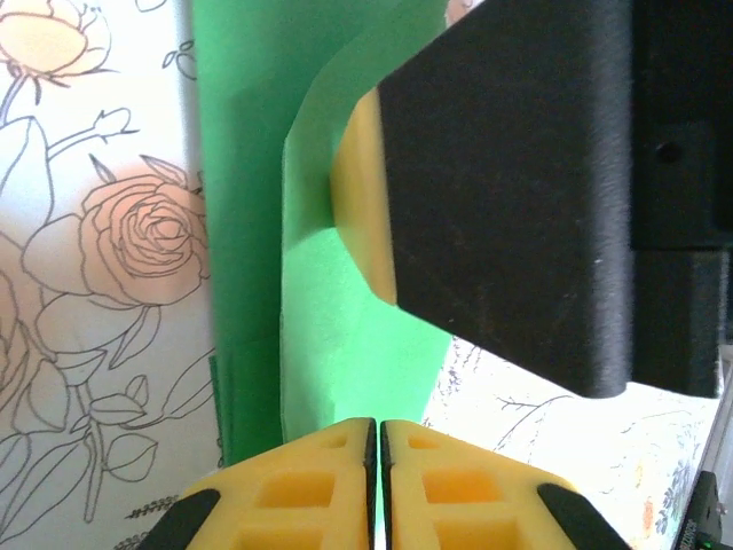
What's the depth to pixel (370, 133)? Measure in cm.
7.2 cm from the camera.
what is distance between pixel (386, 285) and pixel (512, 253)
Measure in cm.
roughly 2.4 cm
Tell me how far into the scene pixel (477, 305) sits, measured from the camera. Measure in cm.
Roughly 6.7 cm.
